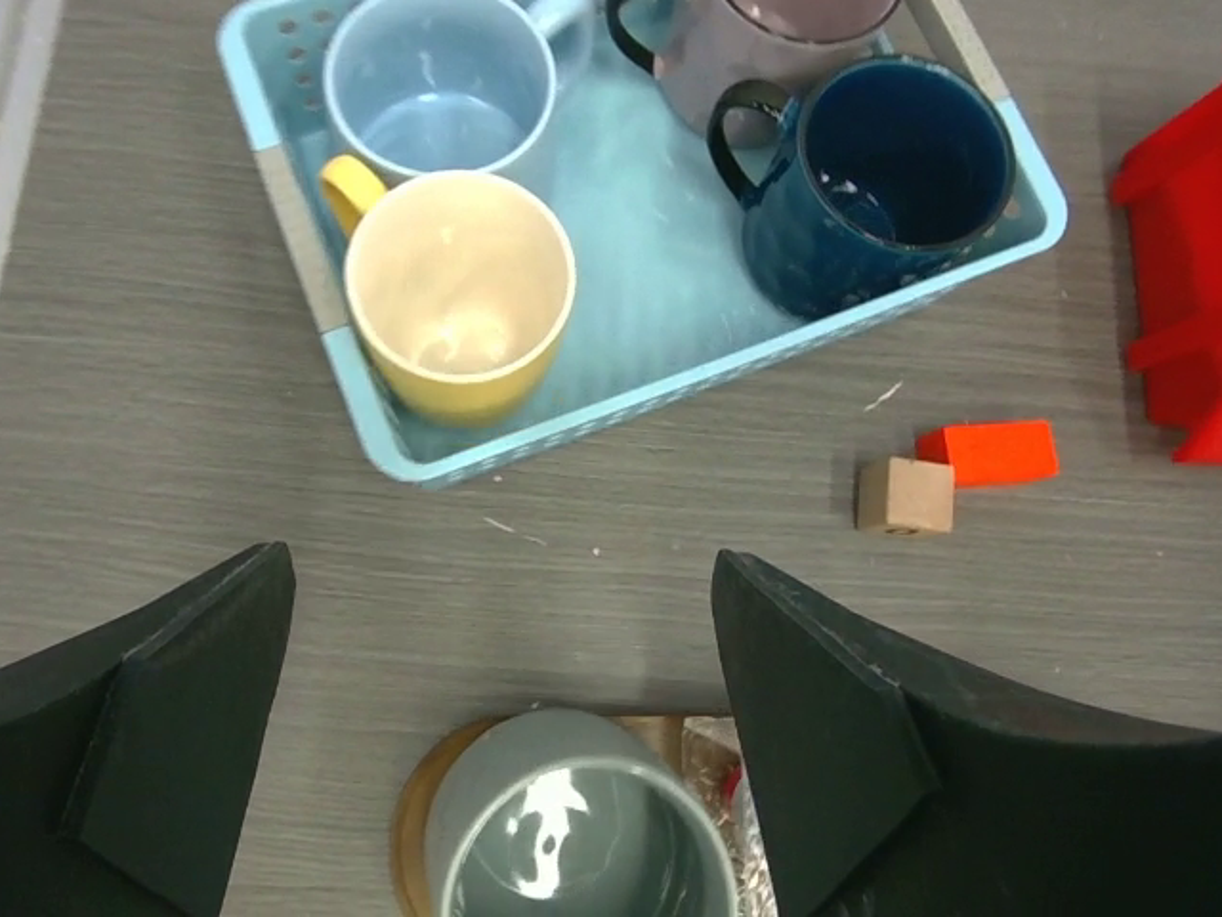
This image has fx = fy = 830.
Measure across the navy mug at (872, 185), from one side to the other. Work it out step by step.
Real size: about 9.0 cm
Edge pixels: (835, 73), (905, 283)
Apparent size = sqrt((905 - 835)^2 + (283 - 73)^2) = 221 px
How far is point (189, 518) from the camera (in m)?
0.370
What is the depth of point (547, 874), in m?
0.312
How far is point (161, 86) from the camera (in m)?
0.411
